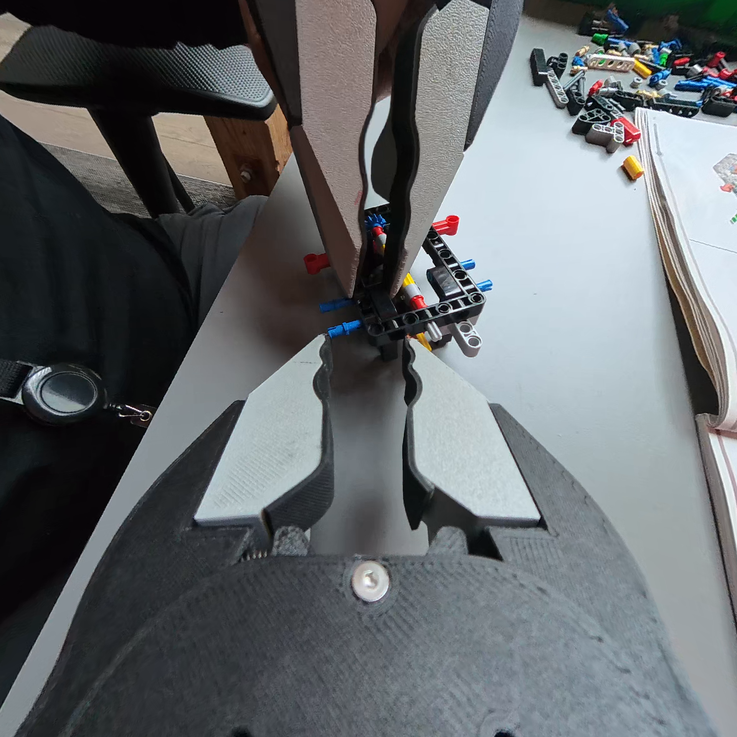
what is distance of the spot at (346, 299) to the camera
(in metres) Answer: It's roughly 0.151 metres from the lens.
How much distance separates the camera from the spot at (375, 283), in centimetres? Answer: The camera is 14.8 centimetres from the spot at (375, 283).
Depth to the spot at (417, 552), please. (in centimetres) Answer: I'd estimate 13.9 centimetres.
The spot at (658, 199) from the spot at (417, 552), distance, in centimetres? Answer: Somewhere around 28.3 centimetres.
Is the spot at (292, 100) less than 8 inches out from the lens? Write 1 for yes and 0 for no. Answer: 1
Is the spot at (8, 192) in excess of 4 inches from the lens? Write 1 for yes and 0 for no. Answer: 1
